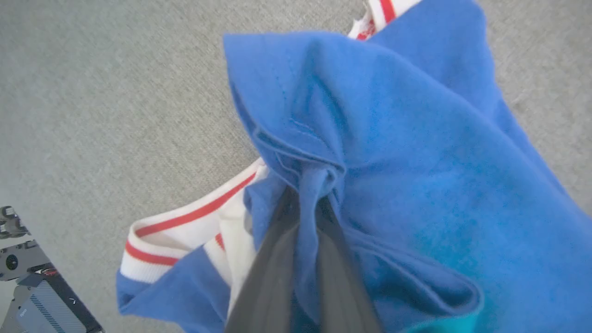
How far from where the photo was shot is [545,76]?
11.4 cm

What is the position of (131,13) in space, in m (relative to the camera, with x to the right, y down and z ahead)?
(-0.095, -0.088, 0.128)

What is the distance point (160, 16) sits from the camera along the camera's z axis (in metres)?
0.13

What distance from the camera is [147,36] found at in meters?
0.13

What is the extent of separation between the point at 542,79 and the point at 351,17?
0.11m

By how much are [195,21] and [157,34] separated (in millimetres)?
24

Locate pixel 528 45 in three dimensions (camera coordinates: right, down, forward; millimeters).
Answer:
(124, -64, 114)

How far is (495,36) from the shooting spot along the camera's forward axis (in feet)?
0.38

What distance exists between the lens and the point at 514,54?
11.4cm

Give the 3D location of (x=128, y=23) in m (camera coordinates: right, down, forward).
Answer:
(-0.096, -0.082, 0.128)

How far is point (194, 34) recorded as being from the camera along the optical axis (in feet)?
0.41

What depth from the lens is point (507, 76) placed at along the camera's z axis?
0.376 feet

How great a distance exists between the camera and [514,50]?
4.50 inches

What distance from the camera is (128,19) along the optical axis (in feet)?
0.42
